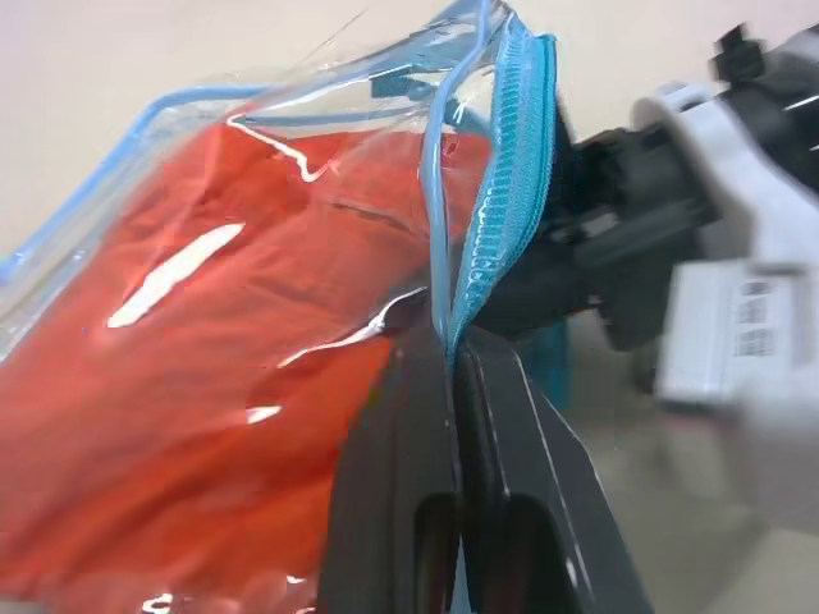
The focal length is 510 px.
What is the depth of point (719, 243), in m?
0.111
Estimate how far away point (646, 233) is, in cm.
11.5
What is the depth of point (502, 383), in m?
0.071
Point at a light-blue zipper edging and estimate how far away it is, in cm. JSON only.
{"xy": [509, 205], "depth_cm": 10.4}
